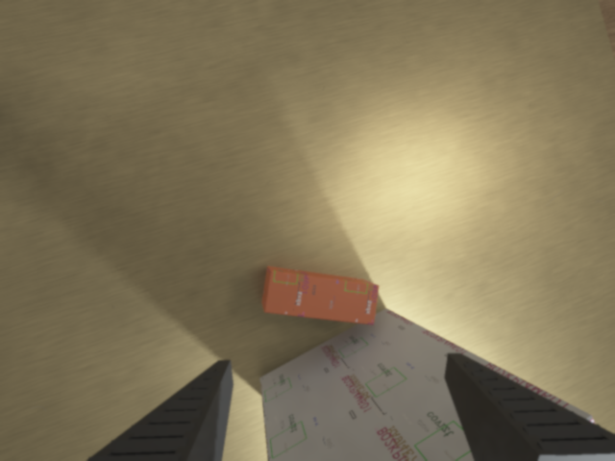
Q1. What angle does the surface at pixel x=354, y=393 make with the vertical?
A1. 0 deg.

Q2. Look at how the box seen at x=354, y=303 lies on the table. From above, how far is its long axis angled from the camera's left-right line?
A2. 9 deg.

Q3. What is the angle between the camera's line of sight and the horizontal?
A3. 80 deg.

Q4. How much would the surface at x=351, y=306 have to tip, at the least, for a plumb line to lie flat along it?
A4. 90 deg.

